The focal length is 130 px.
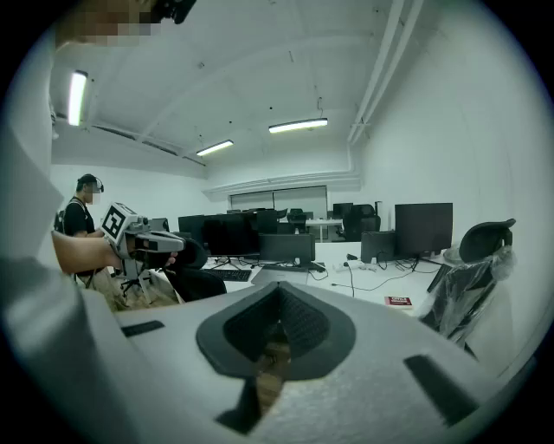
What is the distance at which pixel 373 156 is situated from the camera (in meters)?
2.429

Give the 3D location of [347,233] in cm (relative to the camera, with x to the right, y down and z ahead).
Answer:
(95.6, 21.7, 167.2)

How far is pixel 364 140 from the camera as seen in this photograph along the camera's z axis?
107.38 inches

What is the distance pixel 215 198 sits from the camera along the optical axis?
4871 millimetres

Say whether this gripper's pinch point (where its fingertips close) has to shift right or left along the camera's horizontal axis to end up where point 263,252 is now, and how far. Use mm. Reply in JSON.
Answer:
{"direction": "left", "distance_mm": 129}

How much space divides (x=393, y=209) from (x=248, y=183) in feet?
12.581

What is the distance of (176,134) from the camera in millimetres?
2774

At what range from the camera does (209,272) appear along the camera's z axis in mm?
508

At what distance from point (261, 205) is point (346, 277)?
4.106 metres

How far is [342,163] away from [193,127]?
419.1 centimetres

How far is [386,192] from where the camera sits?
210.1 cm

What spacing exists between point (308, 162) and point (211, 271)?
3.649 m

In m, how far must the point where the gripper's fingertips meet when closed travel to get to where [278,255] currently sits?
1.056

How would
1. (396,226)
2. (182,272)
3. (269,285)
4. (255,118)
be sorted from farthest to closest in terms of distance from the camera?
1. (255,118)
2. (396,226)
3. (182,272)
4. (269,285)

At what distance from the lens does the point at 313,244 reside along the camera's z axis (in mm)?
1046

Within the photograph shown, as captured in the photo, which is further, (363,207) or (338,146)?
(338,146)

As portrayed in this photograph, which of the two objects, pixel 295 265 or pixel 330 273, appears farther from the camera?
pixel 295 265

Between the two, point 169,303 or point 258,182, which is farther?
point 258,182

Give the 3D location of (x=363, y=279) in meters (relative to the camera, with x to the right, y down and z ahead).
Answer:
(0.557, 0.405, 0.723)

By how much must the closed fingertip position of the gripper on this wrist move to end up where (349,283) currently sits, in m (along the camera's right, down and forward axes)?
(0.457, 0.361, 0.612)

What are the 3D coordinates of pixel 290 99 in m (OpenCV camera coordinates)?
(0.248, -2.461, 2.145)

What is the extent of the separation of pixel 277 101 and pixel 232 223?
2803 mm

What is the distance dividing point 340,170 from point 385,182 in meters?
1.266

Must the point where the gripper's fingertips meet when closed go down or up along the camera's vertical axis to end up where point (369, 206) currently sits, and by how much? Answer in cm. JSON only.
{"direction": "up", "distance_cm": 20.5}

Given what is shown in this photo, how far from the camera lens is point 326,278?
813 millimetres

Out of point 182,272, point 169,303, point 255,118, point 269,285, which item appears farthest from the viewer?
point 255,118

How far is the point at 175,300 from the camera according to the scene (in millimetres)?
1471
